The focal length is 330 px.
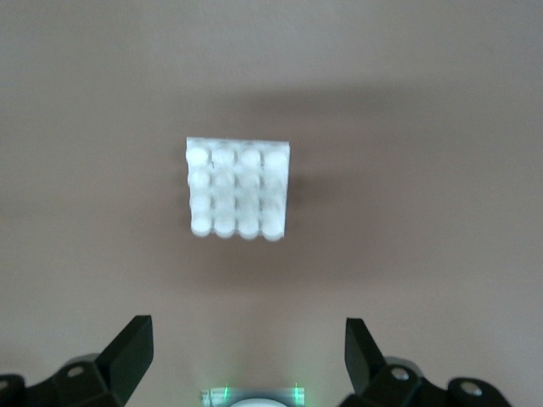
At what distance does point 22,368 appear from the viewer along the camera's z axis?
60.1 centimetres

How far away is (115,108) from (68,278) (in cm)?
28.8

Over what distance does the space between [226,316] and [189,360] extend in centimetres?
13.0

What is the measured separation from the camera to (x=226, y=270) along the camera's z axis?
491 mm

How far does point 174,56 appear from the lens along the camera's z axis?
0.365m

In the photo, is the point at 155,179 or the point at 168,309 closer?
the point at 155,179

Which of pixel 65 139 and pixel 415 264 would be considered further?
pixel 415 264

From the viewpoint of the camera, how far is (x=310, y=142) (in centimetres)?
40.3

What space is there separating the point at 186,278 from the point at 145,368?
0.370 meters

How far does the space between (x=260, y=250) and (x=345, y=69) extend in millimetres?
263

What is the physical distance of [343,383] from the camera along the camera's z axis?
596mm

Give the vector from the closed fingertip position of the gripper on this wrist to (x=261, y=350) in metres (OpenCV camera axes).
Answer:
(-0.010, 0.191, 0.399)

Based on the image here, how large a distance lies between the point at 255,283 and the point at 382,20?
379 mm

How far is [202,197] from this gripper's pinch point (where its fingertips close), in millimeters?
277

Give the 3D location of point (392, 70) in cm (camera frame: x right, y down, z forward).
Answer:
(13.3, -15.0, 36.5)

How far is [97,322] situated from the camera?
0.545m

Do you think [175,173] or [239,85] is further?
[175,173]

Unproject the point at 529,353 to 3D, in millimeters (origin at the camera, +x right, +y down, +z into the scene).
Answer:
(430, 249, 547)

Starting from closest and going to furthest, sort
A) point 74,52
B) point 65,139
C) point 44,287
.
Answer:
point 74,52 → point 65,139 → point 44,287

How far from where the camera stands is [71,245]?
479 millimetres

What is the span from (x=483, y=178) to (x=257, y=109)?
0.983ft

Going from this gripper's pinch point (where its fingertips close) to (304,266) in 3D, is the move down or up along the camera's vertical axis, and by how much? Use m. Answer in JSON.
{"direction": "down", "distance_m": 0.031}

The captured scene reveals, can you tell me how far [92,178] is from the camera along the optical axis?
43.2 centimetres

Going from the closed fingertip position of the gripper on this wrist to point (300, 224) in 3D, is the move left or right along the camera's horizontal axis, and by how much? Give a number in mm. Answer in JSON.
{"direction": "right", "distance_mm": 48}

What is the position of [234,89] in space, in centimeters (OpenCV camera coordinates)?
(-4.5, -13.3, 37.9)

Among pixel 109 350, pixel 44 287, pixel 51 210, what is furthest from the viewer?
pixel 44 287

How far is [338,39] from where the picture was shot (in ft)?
1.157
